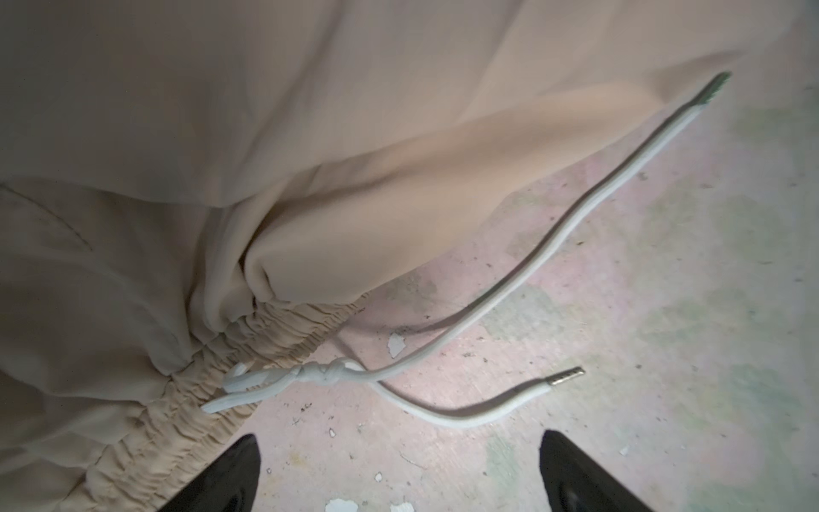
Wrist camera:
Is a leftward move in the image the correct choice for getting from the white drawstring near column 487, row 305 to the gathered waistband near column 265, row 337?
yes

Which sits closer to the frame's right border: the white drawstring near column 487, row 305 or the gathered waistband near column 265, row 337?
the white drawstring

